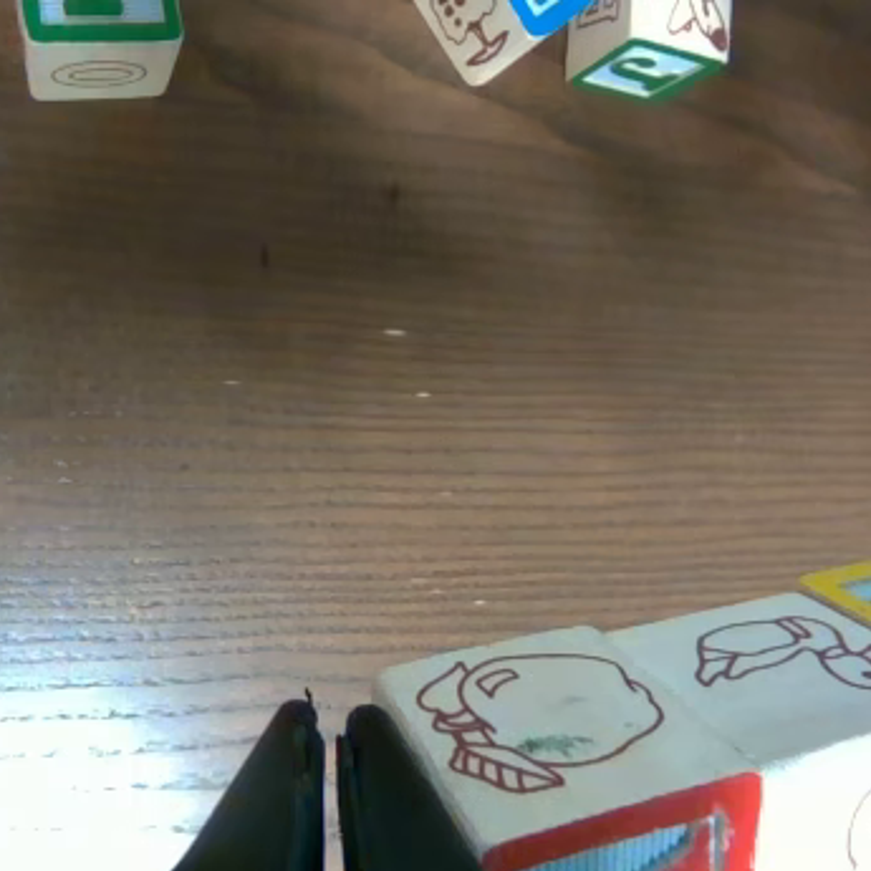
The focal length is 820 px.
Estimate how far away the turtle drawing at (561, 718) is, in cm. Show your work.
Physical size ~ 2.3 cm
Endpoints: (442, 734), (657, 707)
Apparent size = sqrt((657 - 442)**2 + (734 - 707)**2) = 217 px
Distance from the camera = focal length * physical size / apparent size = 820 * 2.3 / 217 = 8.7 cm
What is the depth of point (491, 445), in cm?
22.1
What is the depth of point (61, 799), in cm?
19.0
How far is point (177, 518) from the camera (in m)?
0.195
